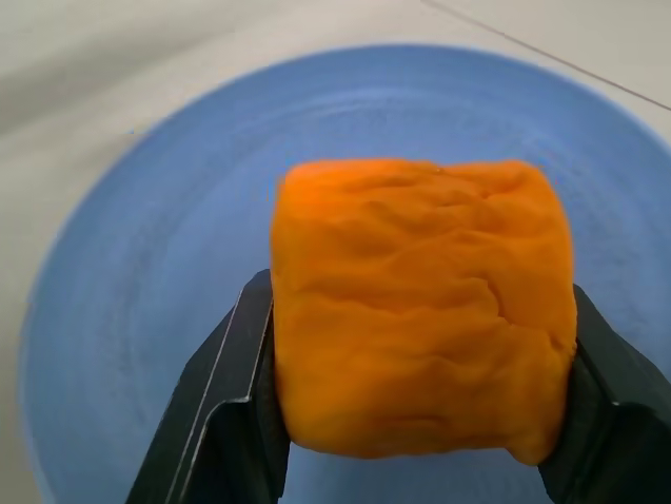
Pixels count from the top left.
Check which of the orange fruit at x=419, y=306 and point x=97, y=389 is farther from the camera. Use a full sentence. Of the orange fruit at x=419, y=306 and point x=97, y=389, the more remote from the camera is point x=97, y=389.
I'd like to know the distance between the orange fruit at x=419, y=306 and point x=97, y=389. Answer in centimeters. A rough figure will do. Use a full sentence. The actual distance between the orange fruit at x=419, y=306 and point x=97, y=389 is close to 11 cm.
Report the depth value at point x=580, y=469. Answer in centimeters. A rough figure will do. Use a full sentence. From the viewpoint of this photo, point x=580, y=469 is 6 cm away.
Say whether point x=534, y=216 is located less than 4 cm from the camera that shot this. No.
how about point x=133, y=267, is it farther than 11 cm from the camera Yes.
